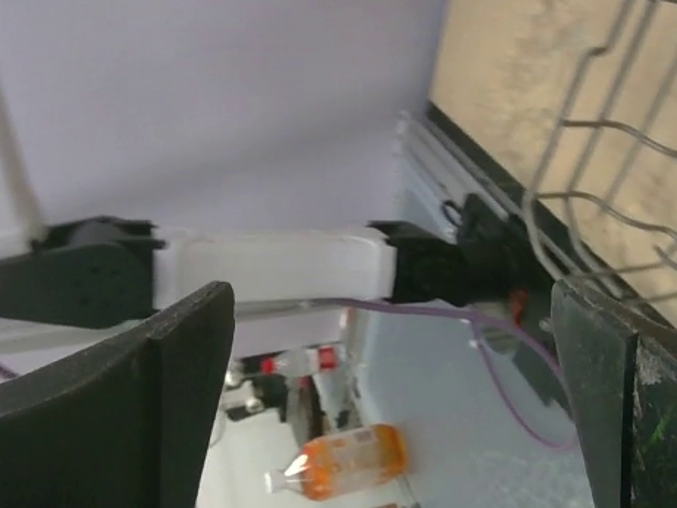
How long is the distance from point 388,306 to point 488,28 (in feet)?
1.014

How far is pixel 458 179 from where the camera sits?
666 millimetres

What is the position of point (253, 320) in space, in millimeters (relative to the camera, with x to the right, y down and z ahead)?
(-133, 106, 943)

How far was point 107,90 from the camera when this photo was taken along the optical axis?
25.32 inches

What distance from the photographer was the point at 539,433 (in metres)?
0.560

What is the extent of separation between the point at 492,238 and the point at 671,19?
0.270 metres

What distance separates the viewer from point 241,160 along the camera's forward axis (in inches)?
29.18

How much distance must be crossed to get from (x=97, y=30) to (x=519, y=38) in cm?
42.8

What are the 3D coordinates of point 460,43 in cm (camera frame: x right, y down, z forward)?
(13.9, -24.1, 63.8)

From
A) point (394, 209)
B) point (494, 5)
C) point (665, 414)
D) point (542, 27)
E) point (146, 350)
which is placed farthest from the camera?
point (394, 209)

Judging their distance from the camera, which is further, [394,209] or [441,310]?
[394,209]

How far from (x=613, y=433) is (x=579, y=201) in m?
0.418

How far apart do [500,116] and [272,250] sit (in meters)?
0.281

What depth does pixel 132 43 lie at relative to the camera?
62.3 cm

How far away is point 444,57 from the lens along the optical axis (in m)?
0.680

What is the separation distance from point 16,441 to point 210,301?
6.6 cm

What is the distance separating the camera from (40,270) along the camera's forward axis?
0.405 meters

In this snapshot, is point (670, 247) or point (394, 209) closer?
point (670, 247)

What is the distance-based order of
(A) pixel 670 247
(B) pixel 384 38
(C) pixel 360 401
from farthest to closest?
(C) pixel 360 401, (B) pixel 384 38, (A) pixel 670 247

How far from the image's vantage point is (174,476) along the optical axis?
0.114 meters

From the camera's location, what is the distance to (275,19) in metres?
0.650

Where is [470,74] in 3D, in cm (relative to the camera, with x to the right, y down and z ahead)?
(14.8, -20.1, 62.4)
